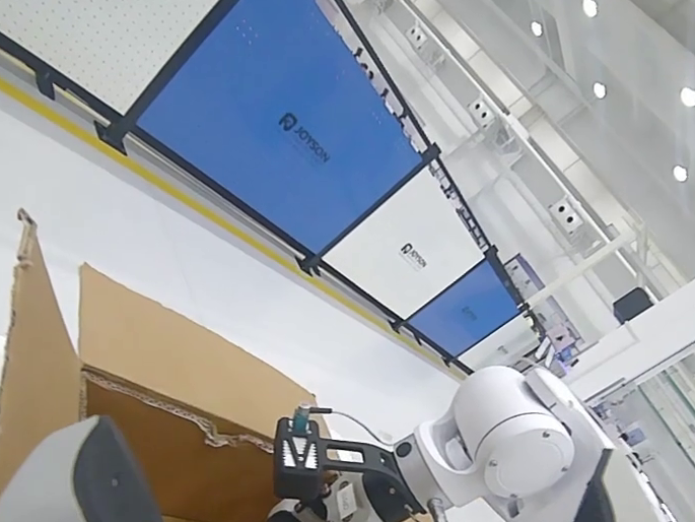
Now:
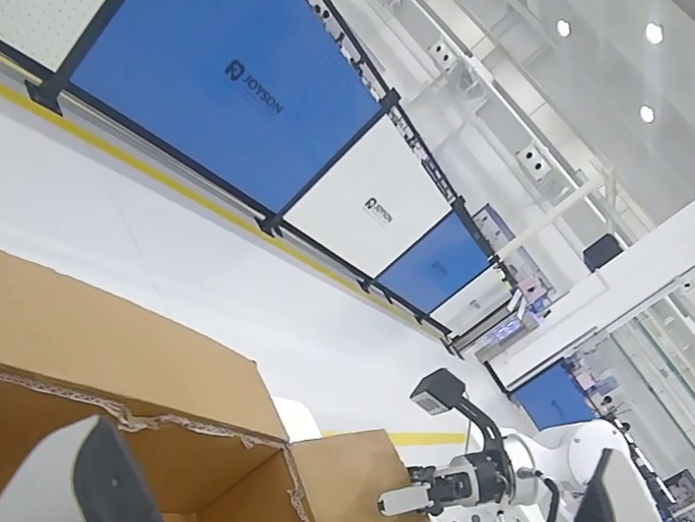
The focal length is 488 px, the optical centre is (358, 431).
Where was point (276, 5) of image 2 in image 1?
[327, 62]
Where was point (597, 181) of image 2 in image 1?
[628, 236]
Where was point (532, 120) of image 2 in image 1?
[565, 175]
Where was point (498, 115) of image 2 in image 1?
[532, 170]
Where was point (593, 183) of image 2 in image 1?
[624, 238]
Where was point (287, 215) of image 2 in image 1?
[326, 256]
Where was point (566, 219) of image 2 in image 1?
[597, 272]
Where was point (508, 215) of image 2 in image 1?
[539, 266]
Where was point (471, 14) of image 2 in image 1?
[510, 75]
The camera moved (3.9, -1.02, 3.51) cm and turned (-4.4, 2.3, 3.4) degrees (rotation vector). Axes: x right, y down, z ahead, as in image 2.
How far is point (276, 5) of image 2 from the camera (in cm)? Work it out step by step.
Same point in image 1: (327, 62)
Lens distortion: too large to triangulate
Depth by eye ≈ 205.7 cm
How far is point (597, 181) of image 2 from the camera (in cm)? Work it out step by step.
Same point in image 1: (628, 236)
Lens distortion: small
Without the rotation = (628, 236) rotated by (4.4, -2.3, -3.4) degrees = (599, 180)
Disparity in x = 599 − 597 = 2 px, too small to triangulate
Depth by eye ≈ 572.4 cm
